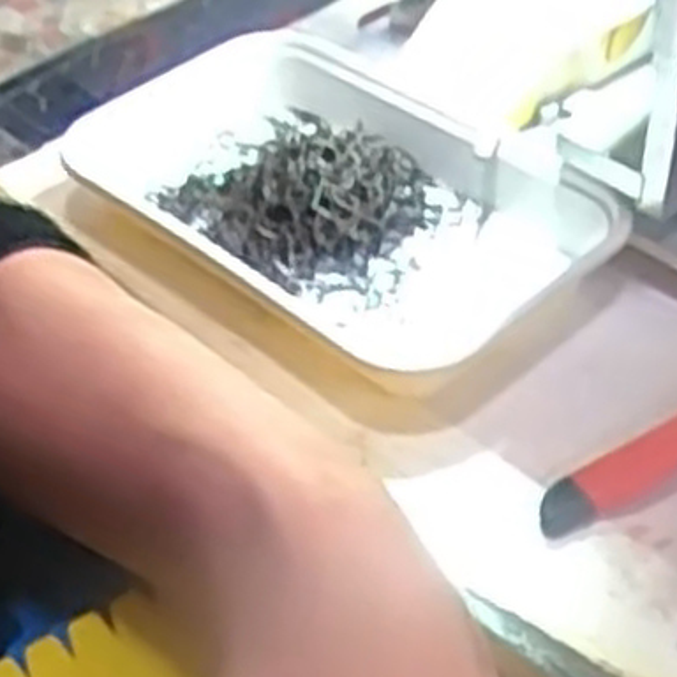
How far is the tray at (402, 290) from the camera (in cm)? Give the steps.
Edges: (63, 137), (630, 226)
Physical size ≈ 18.5 cm
Apparent size = √((630 - 63)² + (226 - 137)²) = 574 px
Focal length ≈ 1350 px
Distance = focal length × physical size / apparent size = 1350 × 18.5 / 574 = 43.5 cm
